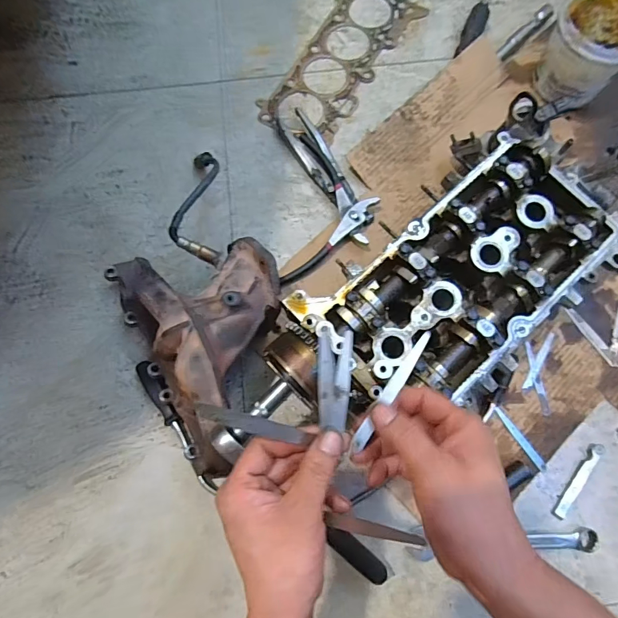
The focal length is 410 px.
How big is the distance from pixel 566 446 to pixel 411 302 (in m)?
0.293

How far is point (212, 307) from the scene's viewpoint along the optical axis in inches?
17.37

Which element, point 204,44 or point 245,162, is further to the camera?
point 204,44

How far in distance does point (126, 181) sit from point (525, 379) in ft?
2.118

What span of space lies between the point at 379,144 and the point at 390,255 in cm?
25.9

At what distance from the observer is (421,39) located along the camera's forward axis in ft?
2.327

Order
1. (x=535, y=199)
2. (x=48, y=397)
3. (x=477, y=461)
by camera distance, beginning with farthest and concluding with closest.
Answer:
(x=48, y=397) → (x=535, y=199) → (x=477, y=461)

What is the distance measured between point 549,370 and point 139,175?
2.155 ft

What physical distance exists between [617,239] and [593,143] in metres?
0.256

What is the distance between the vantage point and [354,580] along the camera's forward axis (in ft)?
1.519

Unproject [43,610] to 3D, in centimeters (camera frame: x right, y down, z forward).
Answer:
(-31.5, 35.8, 46.6)

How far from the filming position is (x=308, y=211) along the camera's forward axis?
0.621 meters

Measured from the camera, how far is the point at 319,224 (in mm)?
613

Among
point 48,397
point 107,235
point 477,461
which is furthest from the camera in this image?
point 107,235

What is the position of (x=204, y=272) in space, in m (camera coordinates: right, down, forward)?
(-0.150, -0.050, 0.602)

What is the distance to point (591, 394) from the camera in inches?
20.44

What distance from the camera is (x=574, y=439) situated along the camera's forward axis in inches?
19.96

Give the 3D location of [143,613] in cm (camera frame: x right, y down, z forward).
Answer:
(-19.5, 35.8, 45.9)

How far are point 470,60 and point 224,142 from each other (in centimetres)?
40.4

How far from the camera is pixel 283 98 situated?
68.6 centimetres

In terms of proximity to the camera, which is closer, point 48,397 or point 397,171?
point 48,397

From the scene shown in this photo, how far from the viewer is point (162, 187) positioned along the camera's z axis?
0.644m

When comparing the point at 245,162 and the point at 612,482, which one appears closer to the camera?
the point at 612,482
